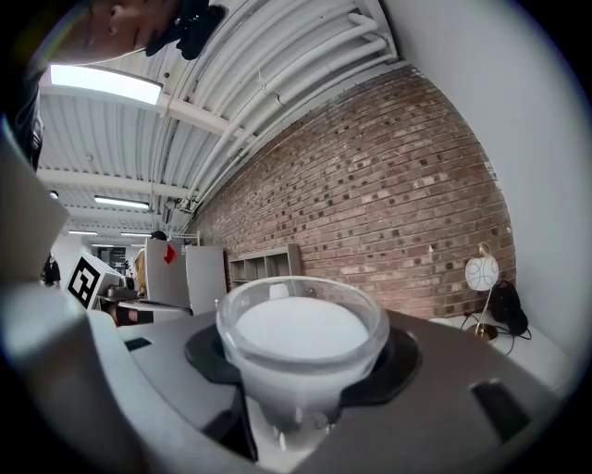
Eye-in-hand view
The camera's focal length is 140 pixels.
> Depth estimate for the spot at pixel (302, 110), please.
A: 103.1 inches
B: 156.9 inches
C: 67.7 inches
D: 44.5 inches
D
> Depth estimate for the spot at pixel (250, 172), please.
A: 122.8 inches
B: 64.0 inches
B
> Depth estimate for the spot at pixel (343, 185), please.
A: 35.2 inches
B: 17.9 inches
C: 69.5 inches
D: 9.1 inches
A
